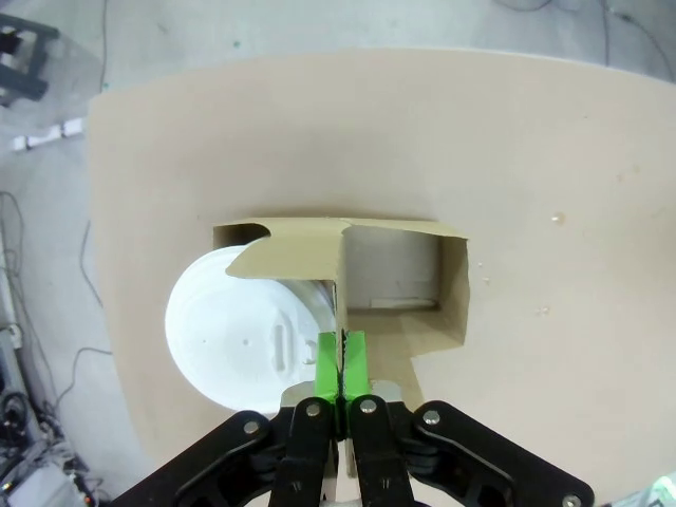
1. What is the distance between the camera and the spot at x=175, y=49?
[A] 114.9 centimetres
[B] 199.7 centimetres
[A]
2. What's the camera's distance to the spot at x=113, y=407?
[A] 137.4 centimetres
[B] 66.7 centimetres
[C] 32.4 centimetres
[A]
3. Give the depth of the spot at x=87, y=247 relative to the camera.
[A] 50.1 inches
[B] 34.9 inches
[A]
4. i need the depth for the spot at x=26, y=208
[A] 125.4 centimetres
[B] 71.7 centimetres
[A]
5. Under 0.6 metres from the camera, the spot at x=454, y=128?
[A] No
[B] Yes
[B]
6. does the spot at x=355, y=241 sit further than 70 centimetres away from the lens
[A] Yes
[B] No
[B]
